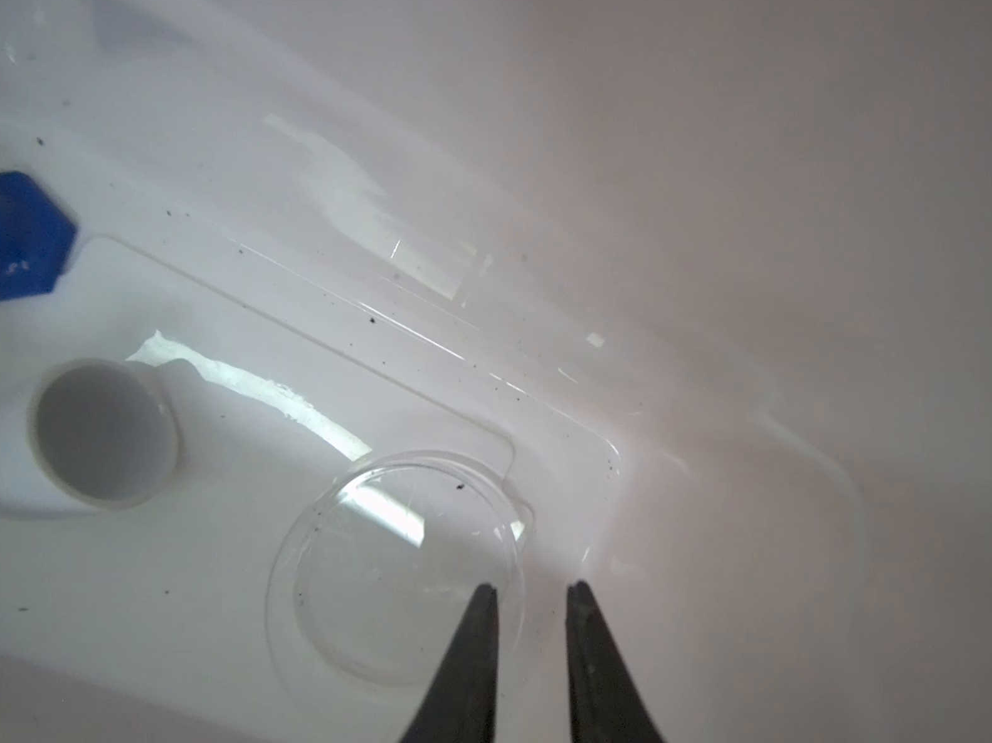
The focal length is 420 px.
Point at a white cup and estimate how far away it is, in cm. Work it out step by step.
Position in the image: (71, 449)
Opposite edges: (48, 371), (68, 515)
Span in pixels = sqrt((68 - 48)**2 + (515 - 371)**2) = 145 px
Real span ~ 4.8 cm
Depth = focal length * real span / span in pixels = 420 * 4.8 / 145 = 13.9 cm
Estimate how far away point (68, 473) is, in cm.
14.8
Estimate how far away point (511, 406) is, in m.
0.180
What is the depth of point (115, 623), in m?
0.151
